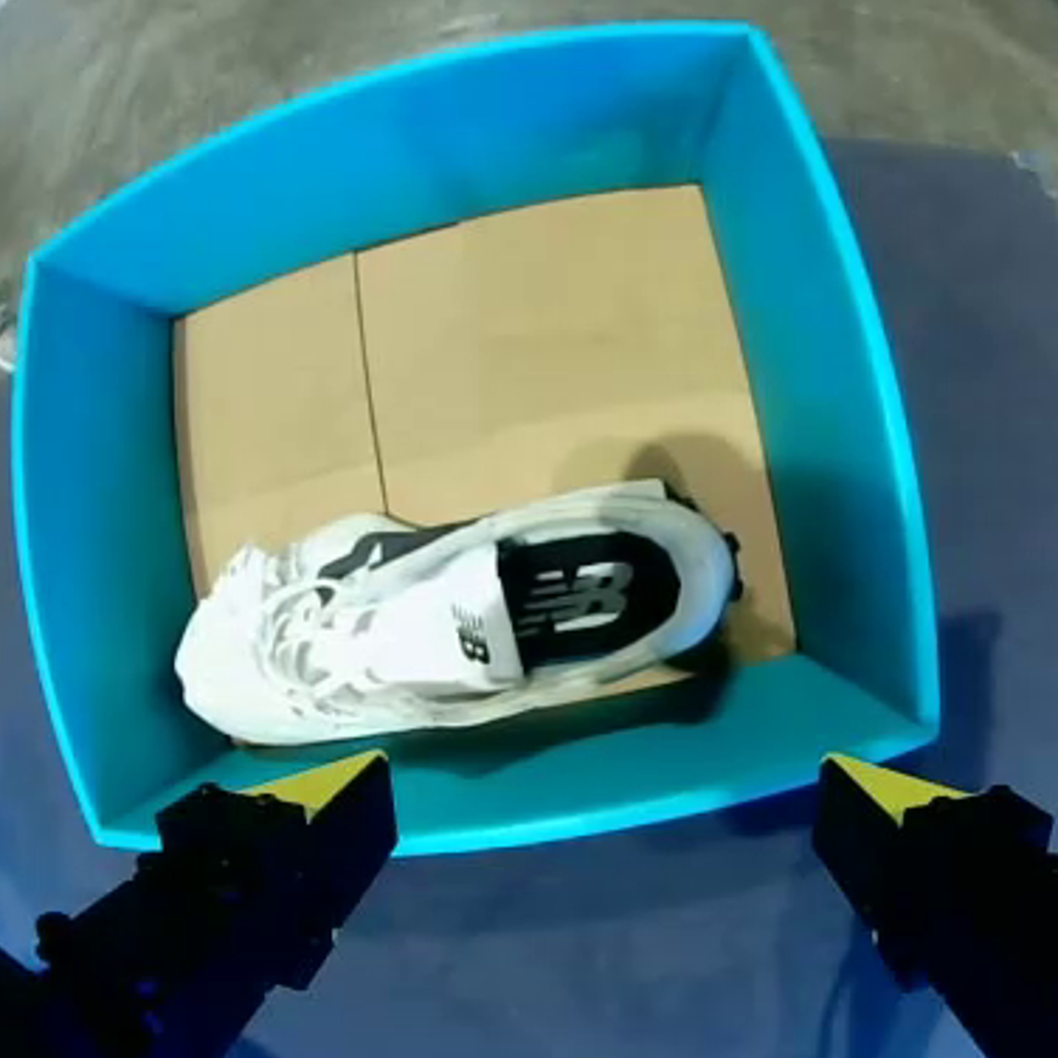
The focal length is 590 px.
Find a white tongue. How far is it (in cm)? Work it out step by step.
Location: (440, 642)
Edge pixels: (425, 580), (449, 692)
Size in the image = sqrt((449 - 425)^2 + (692 - 580)^2) = 115 px
Physical size: about 4.5 cm
Distance = focal length * physical size / size in the image = 590 * 4.5 / 115 = 23.1 cm
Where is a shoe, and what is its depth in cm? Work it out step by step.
Location: (384, 628)
Edge pixels: (444, 528), (469, 724)
Size in the image = sqrt((469 - 444)^2 + (724 - 528)^2) = 198 px
Physical size: about 8.0 cm
Distance = focal length * physical size / size in the image = 590 * 8.0 / 198 = 23.8 cm
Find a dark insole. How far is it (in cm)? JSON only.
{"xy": [583, 595], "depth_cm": 27.2}
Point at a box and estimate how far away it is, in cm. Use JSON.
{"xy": [507, 125], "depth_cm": 22.5}
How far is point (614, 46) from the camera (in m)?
0.18
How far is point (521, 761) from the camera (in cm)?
24.4
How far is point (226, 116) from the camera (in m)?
1.04
